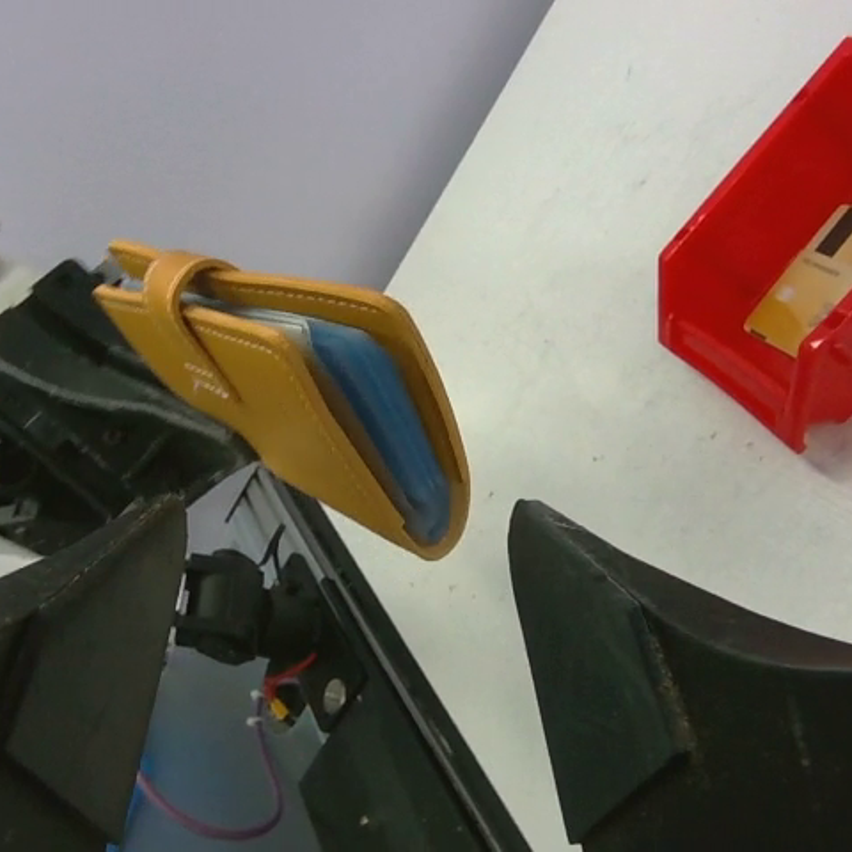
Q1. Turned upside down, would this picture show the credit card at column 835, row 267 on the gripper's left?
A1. Yes

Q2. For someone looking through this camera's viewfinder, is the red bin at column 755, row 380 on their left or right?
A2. Right

